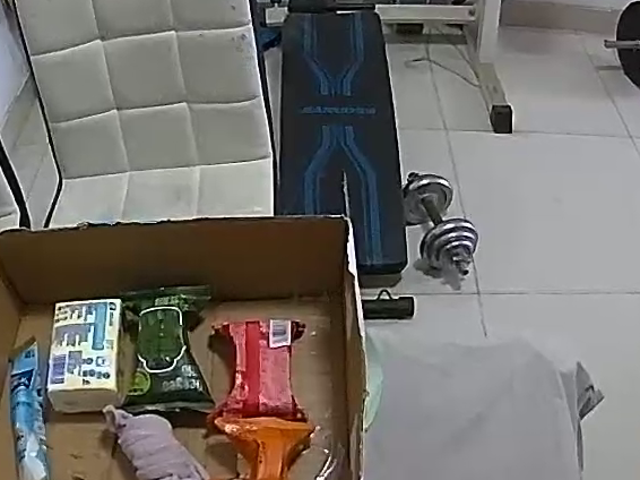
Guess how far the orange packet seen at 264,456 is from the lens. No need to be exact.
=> about 49 cm
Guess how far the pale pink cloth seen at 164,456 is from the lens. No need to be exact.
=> about 51 cm
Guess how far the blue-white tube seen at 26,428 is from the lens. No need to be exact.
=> about 55 cm
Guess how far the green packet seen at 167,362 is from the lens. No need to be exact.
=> about 55 cm
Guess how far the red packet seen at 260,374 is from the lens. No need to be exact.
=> about 55 cm
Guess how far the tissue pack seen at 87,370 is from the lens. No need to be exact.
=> about 55 cm
